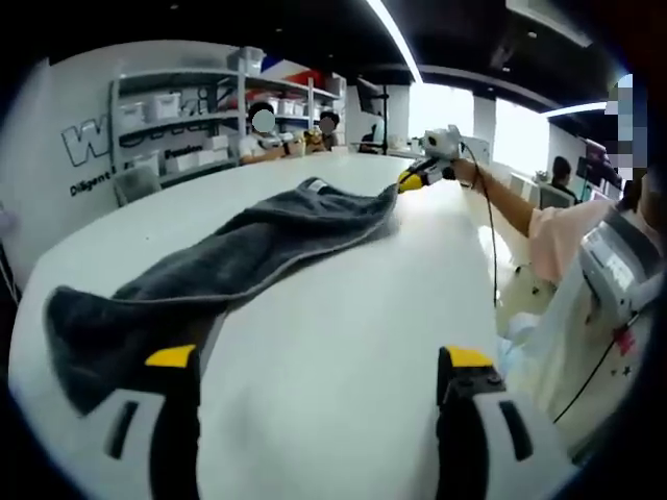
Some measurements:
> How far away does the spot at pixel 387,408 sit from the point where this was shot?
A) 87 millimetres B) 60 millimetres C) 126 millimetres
C
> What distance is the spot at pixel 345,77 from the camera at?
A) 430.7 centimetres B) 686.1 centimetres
A
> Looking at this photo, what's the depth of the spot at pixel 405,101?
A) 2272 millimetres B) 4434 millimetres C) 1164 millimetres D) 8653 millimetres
B
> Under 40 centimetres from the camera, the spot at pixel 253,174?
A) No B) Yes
A
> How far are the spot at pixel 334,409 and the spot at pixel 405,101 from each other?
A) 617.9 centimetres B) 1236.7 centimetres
A
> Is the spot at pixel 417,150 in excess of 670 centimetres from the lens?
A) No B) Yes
A
